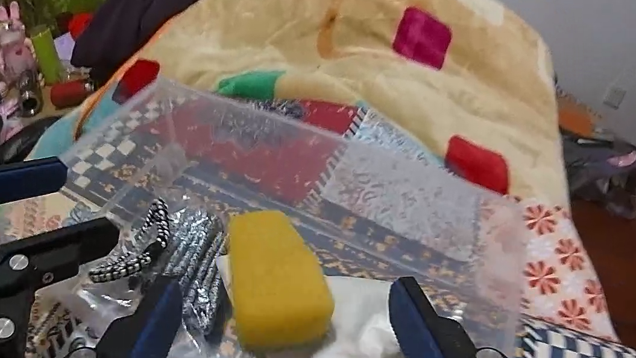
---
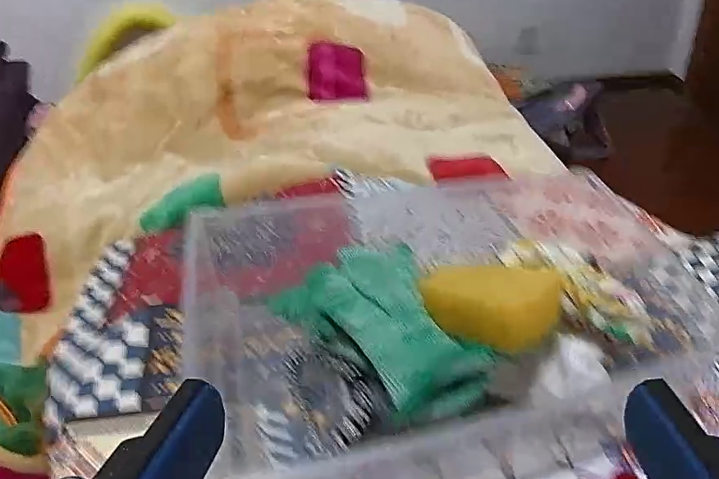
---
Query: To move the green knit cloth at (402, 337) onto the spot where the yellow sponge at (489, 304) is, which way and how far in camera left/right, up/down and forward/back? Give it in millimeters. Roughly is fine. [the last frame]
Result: right by 38 millimetres, up by 13 millimetres, forward by 7 millimetres
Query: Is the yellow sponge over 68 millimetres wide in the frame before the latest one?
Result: nope
